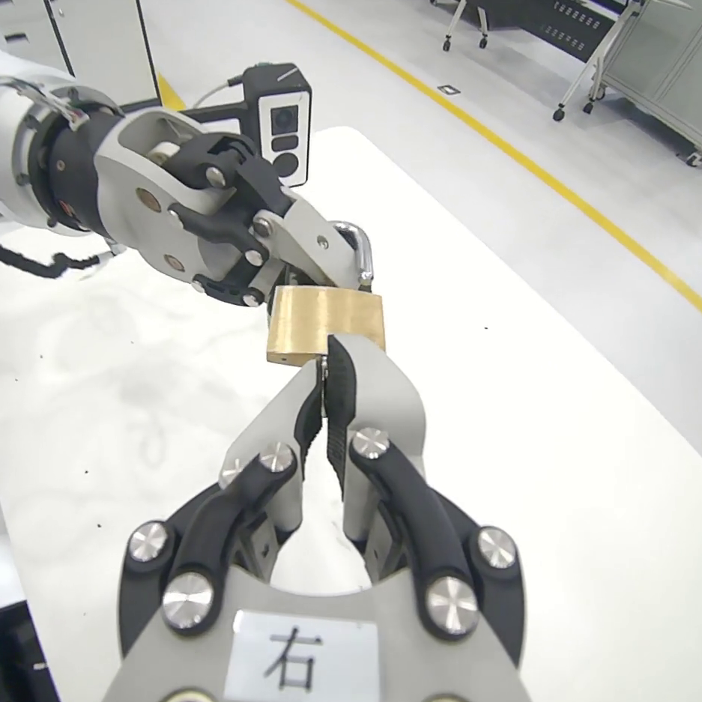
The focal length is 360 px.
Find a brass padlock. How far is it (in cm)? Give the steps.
Pixel: (307, 314)
Edges: (270, 325), (383, 325)
Apparent span = 383 - 270 = 113 px
Real span ≈ 4.4 cm
Depth = focal length · real span / apparent span = 360 · 4.4 / 113 = 14.0 cm
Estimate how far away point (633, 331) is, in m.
1.438
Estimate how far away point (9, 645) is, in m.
0.578
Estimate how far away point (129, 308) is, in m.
0.394
